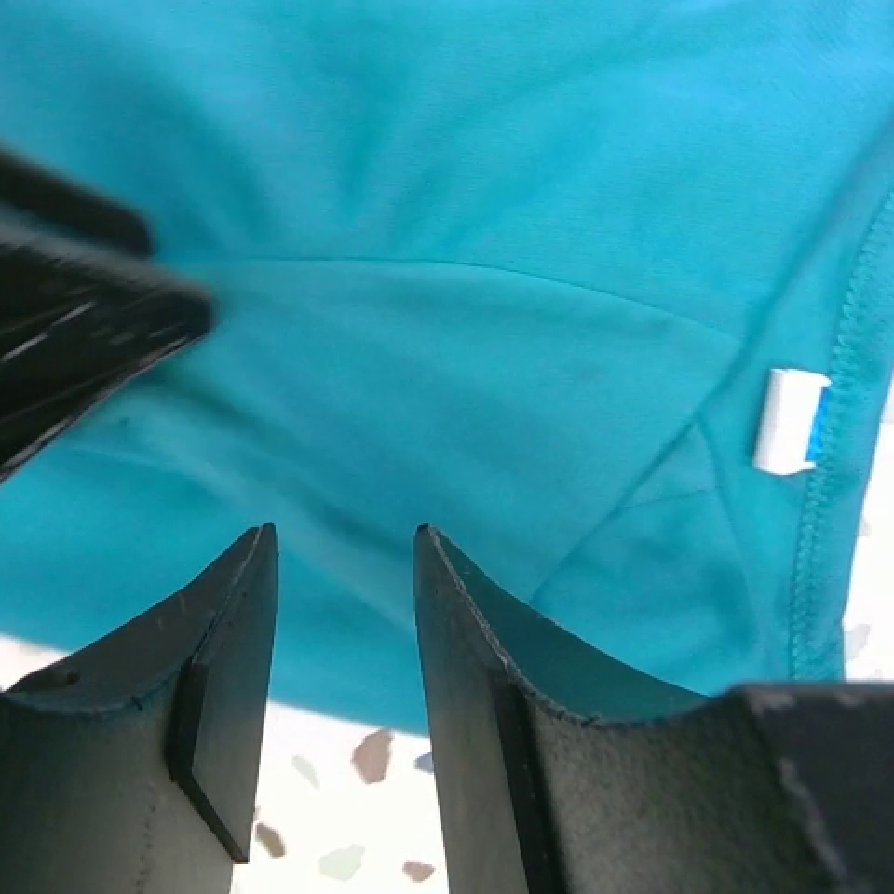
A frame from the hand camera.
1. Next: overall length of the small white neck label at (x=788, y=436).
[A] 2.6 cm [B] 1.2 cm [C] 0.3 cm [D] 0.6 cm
A
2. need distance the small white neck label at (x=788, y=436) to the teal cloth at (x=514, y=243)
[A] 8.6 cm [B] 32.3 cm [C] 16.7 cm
A
